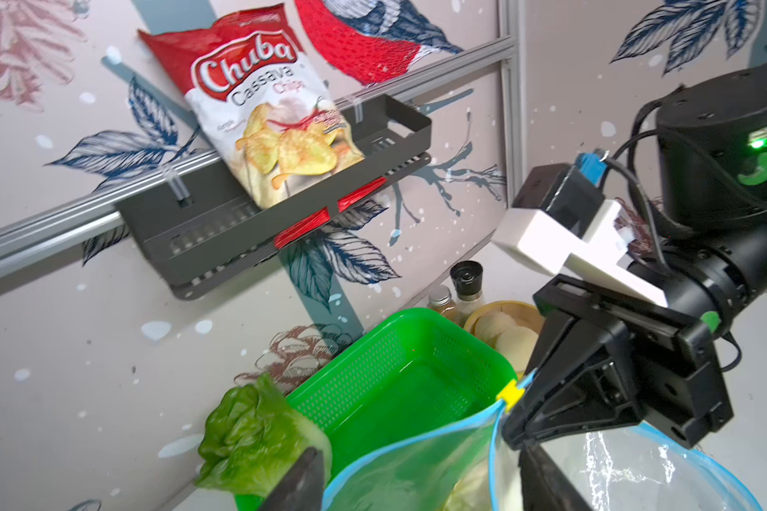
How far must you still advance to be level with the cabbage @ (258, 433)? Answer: 20.4 cm
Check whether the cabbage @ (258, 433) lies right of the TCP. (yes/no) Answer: no
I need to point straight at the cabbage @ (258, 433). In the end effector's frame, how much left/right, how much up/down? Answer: left: 19.2 cm / down: 24.8 cm
